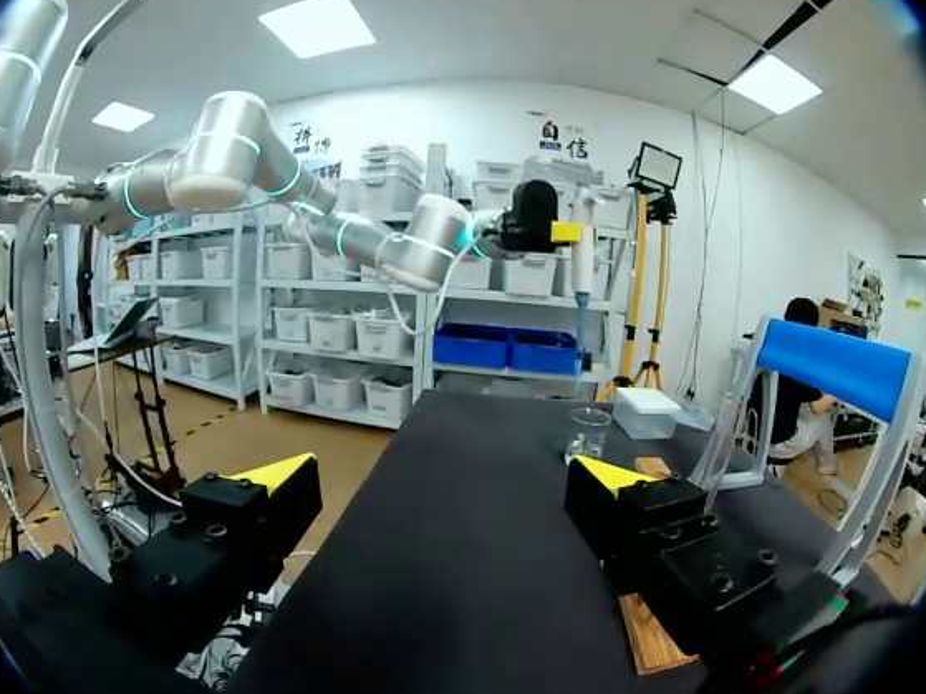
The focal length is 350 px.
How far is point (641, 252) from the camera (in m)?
1.628
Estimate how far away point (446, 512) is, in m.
0.382
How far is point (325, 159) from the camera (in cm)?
245.0
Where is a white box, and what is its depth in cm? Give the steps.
Pixel: (525, 277)
Endpoints: (502, 275), (554, 275)
Size in pixels = 554 - 502 = 52 px
Actual size ~ 27.6 cm
Distance from the camera = focal length * actual size / size in pixels = 350 * 27.6 / 52 = 185.8 cm
